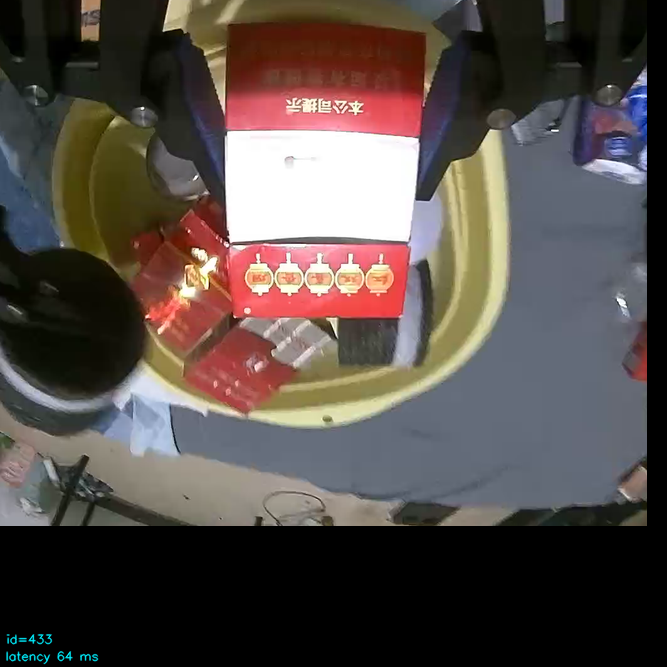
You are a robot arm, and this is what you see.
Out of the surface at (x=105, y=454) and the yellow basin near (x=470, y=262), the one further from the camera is the surface at (x=105, y=454).
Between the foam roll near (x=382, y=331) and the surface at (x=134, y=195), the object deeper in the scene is the surface at (x=134, y=195).
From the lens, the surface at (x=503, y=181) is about 7.1 inches away.
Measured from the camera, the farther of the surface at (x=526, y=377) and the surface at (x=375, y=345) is the surface at (x=526, y=377).
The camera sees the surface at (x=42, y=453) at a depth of 56.3 inches.
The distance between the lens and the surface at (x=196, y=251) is 7.8 inches.
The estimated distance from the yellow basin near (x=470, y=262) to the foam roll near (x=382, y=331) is 2.6 inches.
